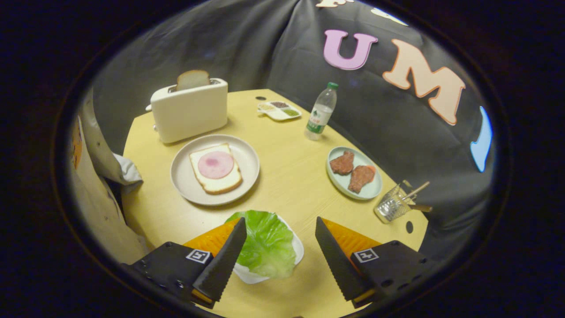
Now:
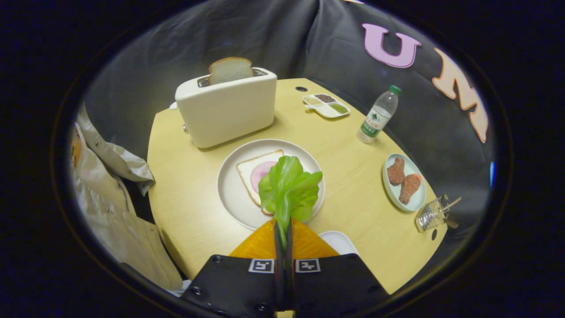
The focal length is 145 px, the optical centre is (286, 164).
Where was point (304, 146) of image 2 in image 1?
[250, 142]
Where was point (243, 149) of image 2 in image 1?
[196, 142]
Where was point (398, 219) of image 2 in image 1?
[351, 208]
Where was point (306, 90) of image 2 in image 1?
[265, 99]
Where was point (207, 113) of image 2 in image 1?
[173, 113]
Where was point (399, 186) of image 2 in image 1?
[348, 176]
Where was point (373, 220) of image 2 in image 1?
[317, 206]
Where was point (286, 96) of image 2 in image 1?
[245, 104]
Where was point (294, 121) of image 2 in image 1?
[246, 123]
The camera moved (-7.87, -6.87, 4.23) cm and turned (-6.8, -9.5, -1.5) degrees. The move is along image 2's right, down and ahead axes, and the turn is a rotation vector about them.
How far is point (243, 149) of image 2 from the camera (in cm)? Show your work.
Same point in image 1: (196, 142)
Lens distortion: too large to triangulate
Depth ~ 28.5 cm
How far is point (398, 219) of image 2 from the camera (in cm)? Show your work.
Same point in image 1: (351, 208)
Lens distortion: too large to triangulate
Depth ~ 26.2 cm
